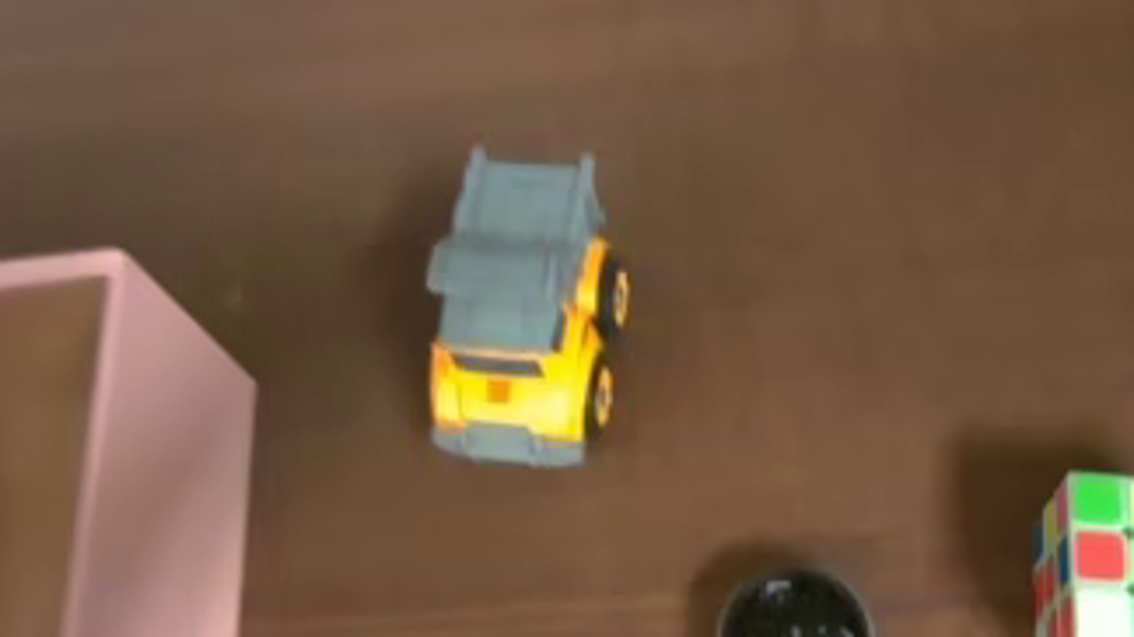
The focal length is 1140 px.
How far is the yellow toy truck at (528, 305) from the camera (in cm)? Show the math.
Physical size ~ 10.8 cm
Edge pixels: (528, 166), (528, 463)
Apparent size = 463 - 166 = 297 px
Depth = focal length * physical size / apparent size = 1140 * 10.8 / 297 = 41.5 cm
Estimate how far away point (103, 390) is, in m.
0.34
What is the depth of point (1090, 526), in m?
0.36
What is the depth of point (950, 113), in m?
0.50
